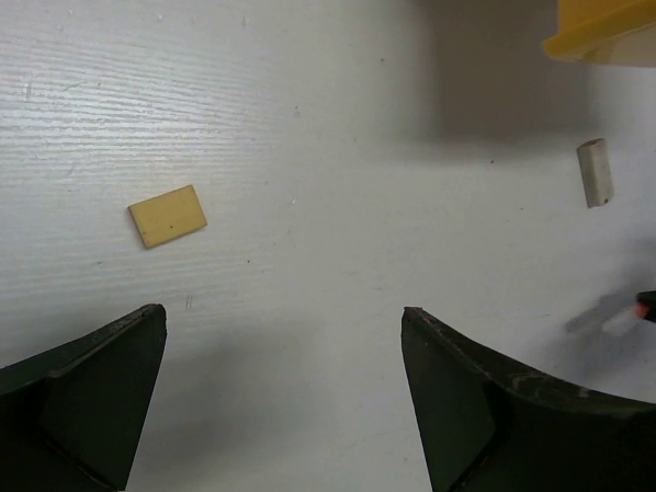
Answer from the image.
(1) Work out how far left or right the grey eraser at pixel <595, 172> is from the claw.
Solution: 254 mm right
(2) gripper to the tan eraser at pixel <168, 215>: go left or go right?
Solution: left
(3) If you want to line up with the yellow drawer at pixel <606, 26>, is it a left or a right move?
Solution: right
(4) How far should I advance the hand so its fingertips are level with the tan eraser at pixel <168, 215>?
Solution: 73 mm
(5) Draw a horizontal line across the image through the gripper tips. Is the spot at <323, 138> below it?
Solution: no
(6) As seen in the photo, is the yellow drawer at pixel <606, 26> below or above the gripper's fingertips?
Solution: above
